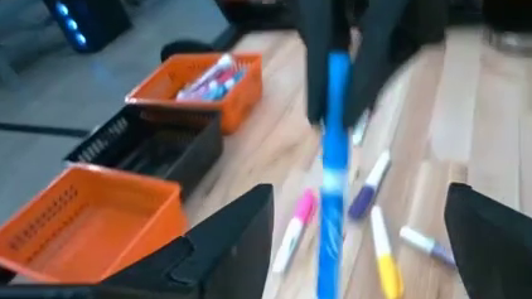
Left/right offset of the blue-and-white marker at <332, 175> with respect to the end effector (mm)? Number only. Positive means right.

-8

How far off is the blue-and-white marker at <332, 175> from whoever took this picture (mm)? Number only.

160

